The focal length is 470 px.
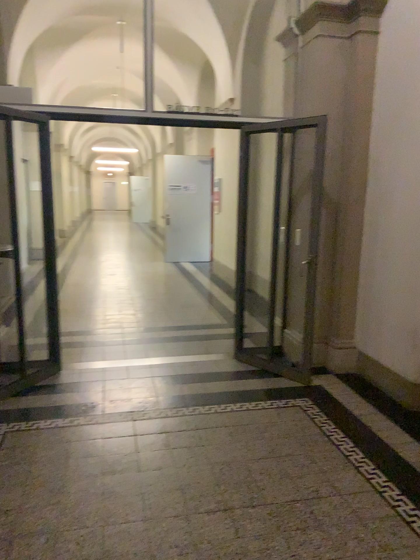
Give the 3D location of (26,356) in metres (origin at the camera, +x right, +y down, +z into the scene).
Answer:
(-1.58, 0.71, 4.01)

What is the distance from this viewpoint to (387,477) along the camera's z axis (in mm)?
2562

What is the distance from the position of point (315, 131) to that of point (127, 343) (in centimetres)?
266

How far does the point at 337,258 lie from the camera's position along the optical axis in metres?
4.07

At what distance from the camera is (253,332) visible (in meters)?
4.41

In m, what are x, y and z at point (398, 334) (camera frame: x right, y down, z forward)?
(1.42, 0.46, 3.49)

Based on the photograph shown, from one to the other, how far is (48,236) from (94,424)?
1.58 metres

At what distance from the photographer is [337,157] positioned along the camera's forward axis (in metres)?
3.94

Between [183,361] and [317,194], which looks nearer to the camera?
[317,194]

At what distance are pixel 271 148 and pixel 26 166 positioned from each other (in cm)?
237

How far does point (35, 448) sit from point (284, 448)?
1504 mm

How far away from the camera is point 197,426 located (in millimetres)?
3084

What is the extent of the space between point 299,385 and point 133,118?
2.59 metres

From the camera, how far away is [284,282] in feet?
14.6

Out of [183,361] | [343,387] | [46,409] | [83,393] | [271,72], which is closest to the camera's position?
[46,409]

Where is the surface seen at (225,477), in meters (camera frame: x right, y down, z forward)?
(0.09, 1.11, 2.55)

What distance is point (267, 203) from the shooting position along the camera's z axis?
4867 mm

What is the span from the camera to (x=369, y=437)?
2965 millimetres

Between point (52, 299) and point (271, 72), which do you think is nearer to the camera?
point (52, 299)

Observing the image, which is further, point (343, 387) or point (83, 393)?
point (343, 387)

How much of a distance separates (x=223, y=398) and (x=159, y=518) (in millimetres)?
1370

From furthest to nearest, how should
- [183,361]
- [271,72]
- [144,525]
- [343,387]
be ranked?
[271,72]
[183,361]
[343,387]
[144,525]

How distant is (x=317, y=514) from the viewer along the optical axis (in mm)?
2262
